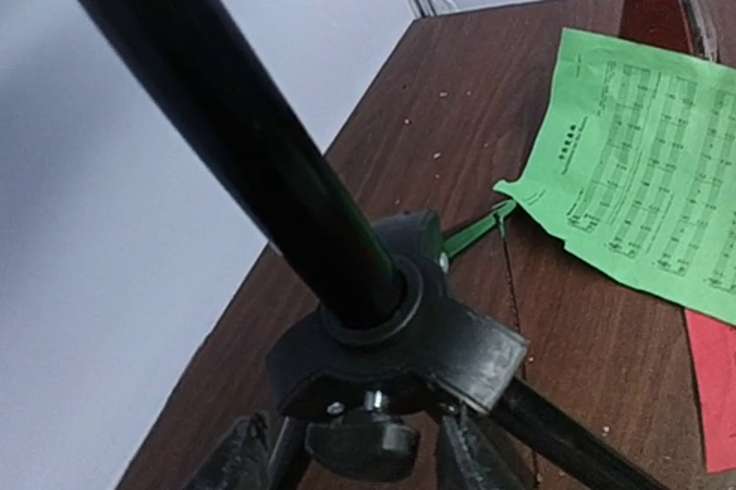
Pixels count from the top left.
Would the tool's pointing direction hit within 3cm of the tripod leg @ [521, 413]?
No
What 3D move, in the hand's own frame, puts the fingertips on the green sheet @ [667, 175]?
Right 25.7cm, down 5.8cm, forward 26.5cm
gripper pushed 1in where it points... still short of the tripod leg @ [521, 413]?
No
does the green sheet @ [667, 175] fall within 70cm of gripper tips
Yes
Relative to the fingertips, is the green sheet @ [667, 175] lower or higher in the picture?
Higher
